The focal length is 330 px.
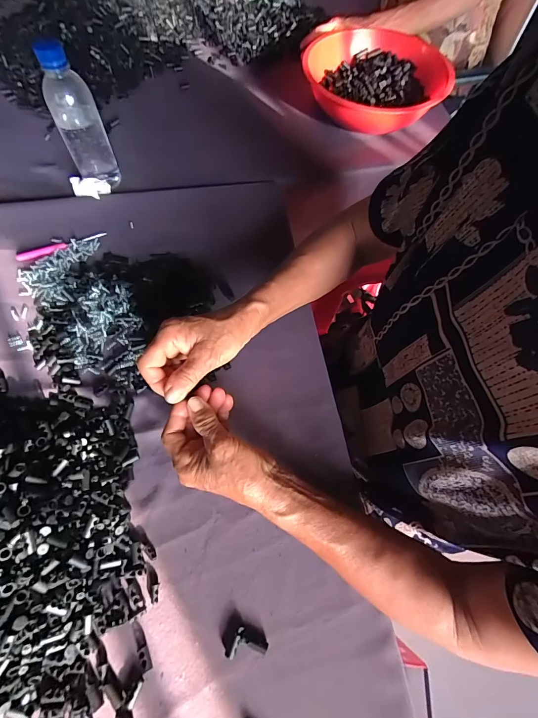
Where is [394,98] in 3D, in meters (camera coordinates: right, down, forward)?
(0.219, -0.453, 0.577)

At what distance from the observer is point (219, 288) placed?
445mm

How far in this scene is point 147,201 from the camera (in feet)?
1.678

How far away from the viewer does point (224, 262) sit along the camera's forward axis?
18.66 inches

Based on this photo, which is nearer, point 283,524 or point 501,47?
point 283,524

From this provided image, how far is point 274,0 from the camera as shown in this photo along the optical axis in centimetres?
77.1

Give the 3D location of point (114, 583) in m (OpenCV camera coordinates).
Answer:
(-0.141, 0.205, 0.303)

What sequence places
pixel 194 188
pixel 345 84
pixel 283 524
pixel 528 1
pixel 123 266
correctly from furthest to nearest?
pixel 528 1
pixel 345 84
pixel 194 188
pixel 123 266
pixel 283 524

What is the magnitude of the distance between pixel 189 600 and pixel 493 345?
0.332m

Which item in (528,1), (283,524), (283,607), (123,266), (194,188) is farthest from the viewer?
(528,1)

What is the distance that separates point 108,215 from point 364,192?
0.440 m

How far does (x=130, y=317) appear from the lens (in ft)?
1.364

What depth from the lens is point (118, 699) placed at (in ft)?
0.894

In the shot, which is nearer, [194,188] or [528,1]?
[194,188]

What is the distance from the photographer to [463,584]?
0.266 metres

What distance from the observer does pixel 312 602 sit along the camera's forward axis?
1.022 ft

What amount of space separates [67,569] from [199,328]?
0.233 m

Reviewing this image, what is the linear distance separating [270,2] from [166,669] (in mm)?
1199

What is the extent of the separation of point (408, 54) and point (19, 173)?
70.4cm

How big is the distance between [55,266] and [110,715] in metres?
0.473

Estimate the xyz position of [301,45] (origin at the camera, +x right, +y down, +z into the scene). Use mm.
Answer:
(68, -648, 687)

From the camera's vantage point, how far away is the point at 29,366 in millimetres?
387

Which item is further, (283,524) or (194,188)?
(194,188)
